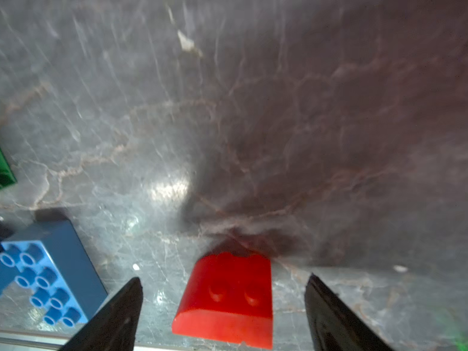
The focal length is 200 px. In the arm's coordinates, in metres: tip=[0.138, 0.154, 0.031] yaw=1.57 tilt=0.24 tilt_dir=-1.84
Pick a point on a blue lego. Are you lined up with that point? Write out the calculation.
Blue lego: pixel (43, 250)
Spot straight below the gripper: (219, 290)
Error right in the image ~ -0.101 m
Error up in the image ~ 0.002 m
Image right, in the arm's axes = (cos(yaw), sin(yaw)) = (cos(1.57), sin(1.57)) = (0.001, 1.000)
Image up, in the arm's axes = (-sin(yaw), cos(yaw)) = (-1.000, 0.001)
Move = error right * image right + error up * image up = -0.101 * (0.001, 1.000) + 0.002 * (-1.000, 0.001) = (-0.002, -0.101) m
Goal = tip + move = (0.138, 0.154) + (-0.002, -0.101) = (0.136, 0.053) m
Length of the move = sqrt((-0.002)**2 + (-0.101)**2) = 0.101 m
Lined up (within 0.02 m)? 0.101 >= 0.02, so no
